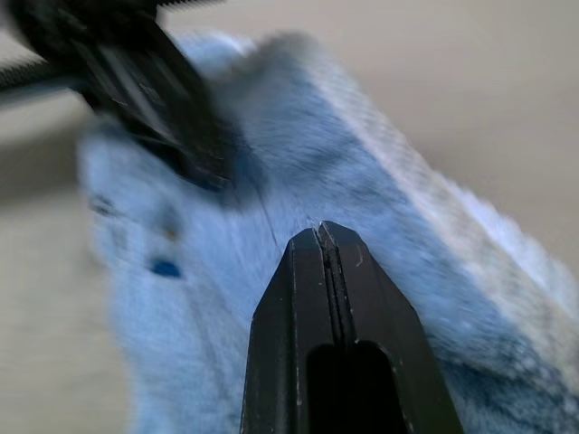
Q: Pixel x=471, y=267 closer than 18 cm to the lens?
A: yes
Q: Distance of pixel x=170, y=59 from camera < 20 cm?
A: yes
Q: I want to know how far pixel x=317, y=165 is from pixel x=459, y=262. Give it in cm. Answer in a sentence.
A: My estimate is 5.0 cm.
